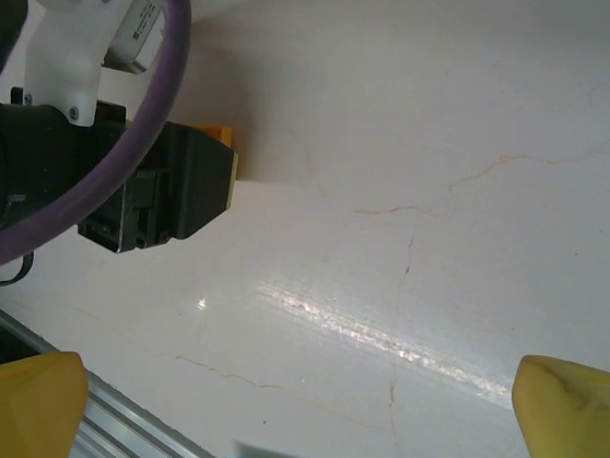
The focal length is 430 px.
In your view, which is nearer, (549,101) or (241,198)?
(549,101)

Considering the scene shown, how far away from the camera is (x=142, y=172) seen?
197 millimetres

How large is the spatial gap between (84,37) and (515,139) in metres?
0.20

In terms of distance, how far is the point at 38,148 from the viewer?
0.18 m

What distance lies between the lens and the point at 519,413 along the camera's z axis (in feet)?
0.31

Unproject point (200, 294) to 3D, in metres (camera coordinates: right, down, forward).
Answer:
(-0.077, 0.048, 0.315)

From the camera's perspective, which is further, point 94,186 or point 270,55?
point 270,55

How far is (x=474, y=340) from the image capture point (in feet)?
0.75

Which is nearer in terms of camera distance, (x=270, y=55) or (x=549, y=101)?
(x=549, y=101)

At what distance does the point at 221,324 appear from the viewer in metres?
0.31

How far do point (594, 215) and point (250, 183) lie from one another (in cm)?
18.9

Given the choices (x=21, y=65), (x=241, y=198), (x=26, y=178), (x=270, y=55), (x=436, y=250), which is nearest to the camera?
(x=26, y=178)

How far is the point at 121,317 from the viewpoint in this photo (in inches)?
14.26

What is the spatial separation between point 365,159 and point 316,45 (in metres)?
0.07

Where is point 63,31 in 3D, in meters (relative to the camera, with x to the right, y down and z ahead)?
(-0.110, -0.090, 0.189)

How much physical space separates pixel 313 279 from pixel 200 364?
0.405 ft

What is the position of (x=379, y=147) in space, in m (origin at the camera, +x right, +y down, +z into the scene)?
(0.041, -0.045, 0.238)

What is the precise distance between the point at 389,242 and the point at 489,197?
5.7 centimetres

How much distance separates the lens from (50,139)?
181 millimetres

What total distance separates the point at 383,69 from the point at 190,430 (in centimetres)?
30.0

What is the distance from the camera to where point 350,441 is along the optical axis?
0.890 feet

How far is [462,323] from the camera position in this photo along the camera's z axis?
229 millimetres

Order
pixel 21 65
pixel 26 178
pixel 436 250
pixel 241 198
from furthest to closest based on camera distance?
pixel 21 65, pixel 241 198, pixel 436 250, pixel 26 178
